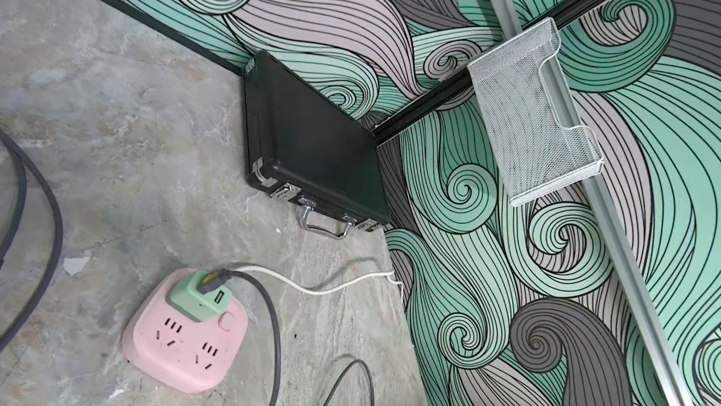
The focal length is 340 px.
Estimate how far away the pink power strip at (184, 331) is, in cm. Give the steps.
True size ≈ 10.0 cm
Edge pixels: (143, 302), (231, 364)
Size in the image = √((231 − 143)² + (364 − 302)²) = 108 px
Distance from the camera = focal length × true size / size in the image = 340 × 10.0 / 108 = 31.5 cm
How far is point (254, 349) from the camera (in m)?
0.415
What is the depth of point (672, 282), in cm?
54.8
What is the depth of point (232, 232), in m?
0.446
